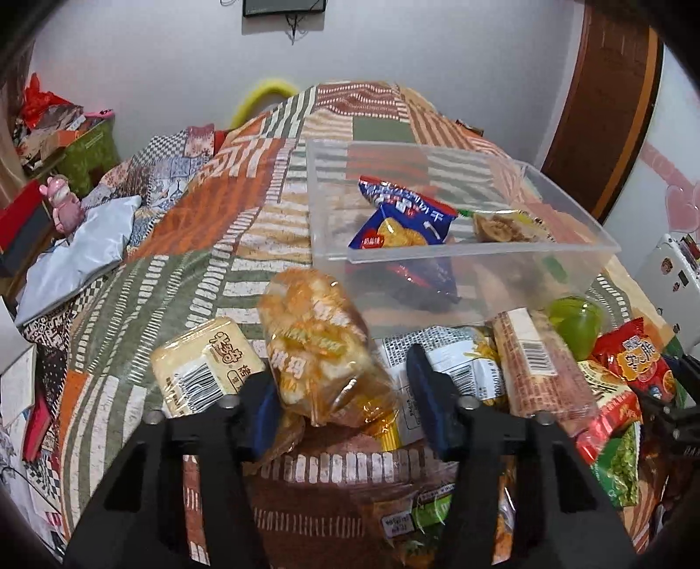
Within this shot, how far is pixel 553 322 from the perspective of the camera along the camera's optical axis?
156 mm

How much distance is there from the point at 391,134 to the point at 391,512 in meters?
0.49

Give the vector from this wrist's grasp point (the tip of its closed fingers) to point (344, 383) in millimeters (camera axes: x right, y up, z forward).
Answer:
(-2, 2, -48)

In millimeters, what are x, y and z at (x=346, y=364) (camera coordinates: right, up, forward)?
(-1, -26, 84)

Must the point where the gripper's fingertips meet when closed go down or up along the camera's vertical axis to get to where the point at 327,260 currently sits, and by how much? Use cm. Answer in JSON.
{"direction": "up", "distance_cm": 4.4}

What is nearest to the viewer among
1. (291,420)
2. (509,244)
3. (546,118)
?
(291,420)

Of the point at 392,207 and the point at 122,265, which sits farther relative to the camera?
the point at 122,265

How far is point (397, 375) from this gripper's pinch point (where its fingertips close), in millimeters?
29

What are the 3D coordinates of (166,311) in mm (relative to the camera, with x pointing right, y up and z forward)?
(-135, -21, 163)

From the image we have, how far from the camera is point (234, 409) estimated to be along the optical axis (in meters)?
0.07

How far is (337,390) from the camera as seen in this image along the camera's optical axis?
8.2 centimetres

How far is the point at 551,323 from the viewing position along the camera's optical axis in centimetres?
14.4

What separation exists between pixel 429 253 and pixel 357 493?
0.12 m

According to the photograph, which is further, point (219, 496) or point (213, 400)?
point (213, 400)

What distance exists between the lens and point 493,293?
148 mm

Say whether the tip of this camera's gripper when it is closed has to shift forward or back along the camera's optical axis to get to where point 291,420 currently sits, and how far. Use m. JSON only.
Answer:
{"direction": "back", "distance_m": 0.033}

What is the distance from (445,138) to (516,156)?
195.1cm

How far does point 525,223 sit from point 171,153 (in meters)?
0.95

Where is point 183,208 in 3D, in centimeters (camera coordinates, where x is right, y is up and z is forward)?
(-22.0, 9.8, 29.6)

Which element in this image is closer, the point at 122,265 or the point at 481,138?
the point at 122,265

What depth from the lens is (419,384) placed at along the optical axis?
90mm

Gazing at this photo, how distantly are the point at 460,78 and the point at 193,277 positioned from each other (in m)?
1.83

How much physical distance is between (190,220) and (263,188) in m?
0.10

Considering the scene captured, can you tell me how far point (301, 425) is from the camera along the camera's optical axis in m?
0.10

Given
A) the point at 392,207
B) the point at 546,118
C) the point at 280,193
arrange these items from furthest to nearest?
the point at 546,118, the point at 280,193, the point at 392,207

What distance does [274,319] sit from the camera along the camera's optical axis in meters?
0.10

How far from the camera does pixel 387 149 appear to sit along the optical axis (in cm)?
22.5
